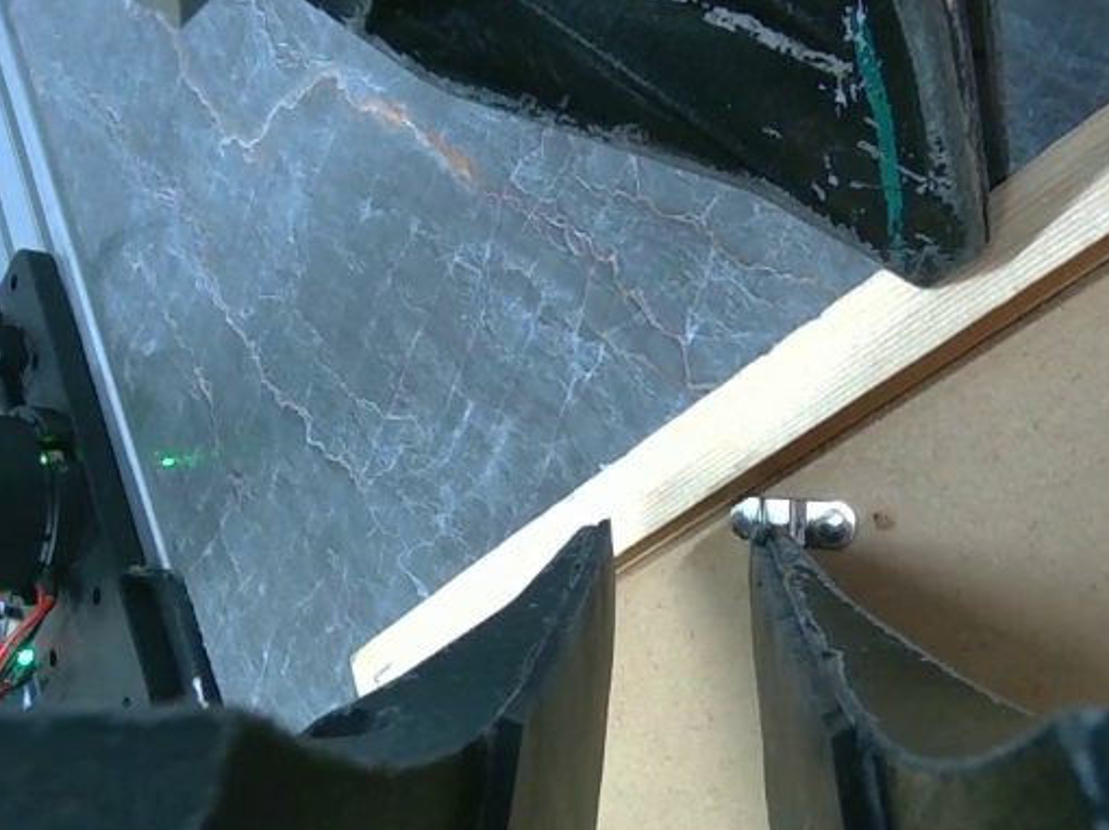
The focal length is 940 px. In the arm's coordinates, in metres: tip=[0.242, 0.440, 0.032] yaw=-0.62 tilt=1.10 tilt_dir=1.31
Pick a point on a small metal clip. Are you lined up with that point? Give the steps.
Small metal clip: at (814, 520)
Where the gripper would land if lowered vertically: (725, 542)
Offset right in the picture ≈ 0.018 m
Offset up in the picture ≈ 0.003 m
Picture right, in the arm's axes = (cos(yaw), sin(yaw)) = (cos(-0.62), sin(-0.62)) = (0.814, -0.581)
Picture up, in the arm's axes = (-sin(yaw), cos(yaw)) = (0.581, 0.814)
Move = offset right * picture right + offset up * picture up = 0.018 * (0.814, -0.581) + 0.003 * (0.581, 0.814) = (0.016, -0.008) m
New position = tip + move = (0.242, 0.440) + (0.016, -0.008) = (0.258, 0.432) m
Length of the move = sqrt(0.016^2 + (-0.008)^2) = 0.018 m
Lined up (within 0.02 m)? 0.018 < 0.02, so yes
